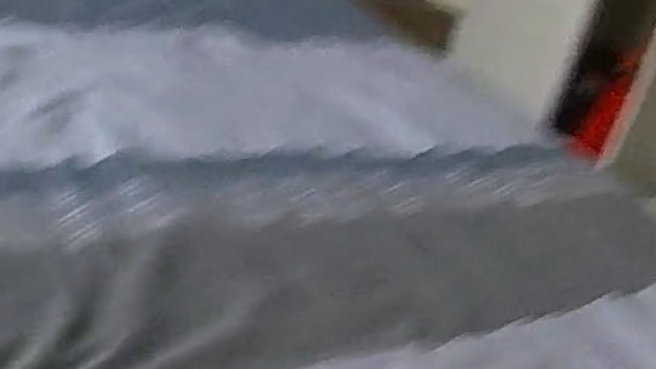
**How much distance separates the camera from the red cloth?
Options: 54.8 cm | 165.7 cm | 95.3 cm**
165.7 cm

